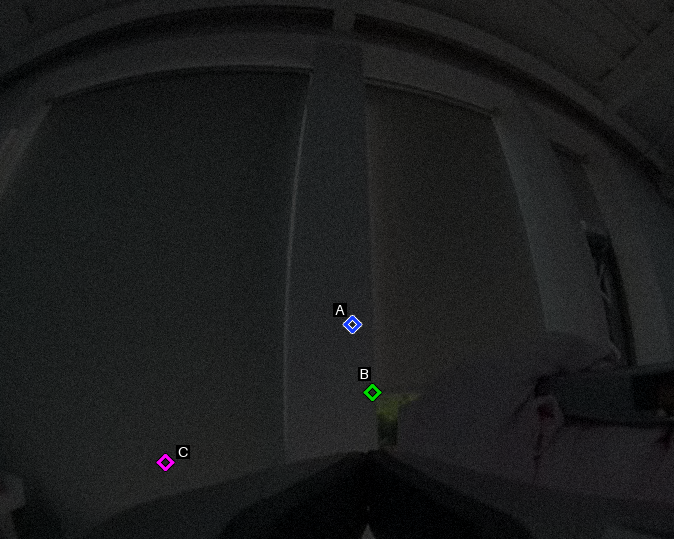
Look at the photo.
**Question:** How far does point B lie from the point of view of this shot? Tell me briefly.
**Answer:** 552 mm from the camera.

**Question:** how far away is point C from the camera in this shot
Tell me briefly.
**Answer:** It's 564 mm away.

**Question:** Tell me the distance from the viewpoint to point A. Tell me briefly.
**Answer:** 613 mm from the camera.

